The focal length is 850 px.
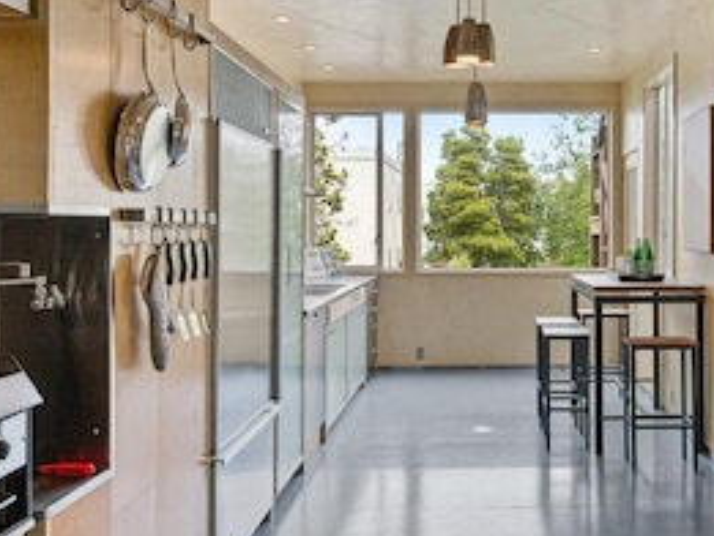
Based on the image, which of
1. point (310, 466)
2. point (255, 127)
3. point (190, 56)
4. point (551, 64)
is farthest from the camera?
point (551, 64)

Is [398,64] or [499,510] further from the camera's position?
[398,64]

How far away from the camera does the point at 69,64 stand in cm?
205

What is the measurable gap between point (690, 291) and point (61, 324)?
3.91 metres

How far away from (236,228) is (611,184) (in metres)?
5.67

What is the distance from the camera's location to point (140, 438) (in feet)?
8.10

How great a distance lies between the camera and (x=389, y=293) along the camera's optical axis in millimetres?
8453

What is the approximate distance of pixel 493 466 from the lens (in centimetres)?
491

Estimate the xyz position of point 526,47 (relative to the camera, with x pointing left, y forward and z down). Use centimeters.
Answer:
(-137, 659, -177)

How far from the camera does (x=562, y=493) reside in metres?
4.36

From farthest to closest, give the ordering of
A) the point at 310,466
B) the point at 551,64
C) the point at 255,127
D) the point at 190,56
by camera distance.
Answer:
the point at 551,64
the point at 310,466
the point at 255,127
the point at 190,56

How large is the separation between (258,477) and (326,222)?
498cm

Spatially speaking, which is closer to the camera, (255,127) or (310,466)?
(255,127)

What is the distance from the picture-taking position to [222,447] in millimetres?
3195

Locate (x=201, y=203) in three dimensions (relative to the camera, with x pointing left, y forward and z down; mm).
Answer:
(505, 2967, -221)

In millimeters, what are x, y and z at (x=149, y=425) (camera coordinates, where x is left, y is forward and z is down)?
(565, 2536, 439)

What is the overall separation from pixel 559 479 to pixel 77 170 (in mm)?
3364

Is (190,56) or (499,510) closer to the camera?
(190,56)

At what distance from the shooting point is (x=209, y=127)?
120 inches

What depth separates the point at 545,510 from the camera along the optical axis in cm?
411

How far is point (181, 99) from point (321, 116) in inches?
234

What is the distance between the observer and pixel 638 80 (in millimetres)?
7215

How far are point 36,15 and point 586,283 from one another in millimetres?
4200
